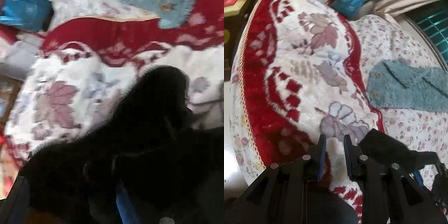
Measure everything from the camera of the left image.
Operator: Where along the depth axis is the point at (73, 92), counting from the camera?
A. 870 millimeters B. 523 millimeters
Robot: B. 523 millimeters
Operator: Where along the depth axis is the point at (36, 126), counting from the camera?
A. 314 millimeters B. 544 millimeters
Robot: B. 544 millimeters
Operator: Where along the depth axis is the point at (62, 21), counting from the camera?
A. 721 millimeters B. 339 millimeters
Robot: A. 721 millimeters
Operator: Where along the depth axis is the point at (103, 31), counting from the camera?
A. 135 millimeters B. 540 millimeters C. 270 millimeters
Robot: B. 540 millimeters
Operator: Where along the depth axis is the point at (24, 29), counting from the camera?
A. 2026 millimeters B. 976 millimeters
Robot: B. 976 millimeters
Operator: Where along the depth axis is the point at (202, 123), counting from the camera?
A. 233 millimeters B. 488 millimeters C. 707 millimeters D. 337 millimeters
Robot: A. 233 millimeters
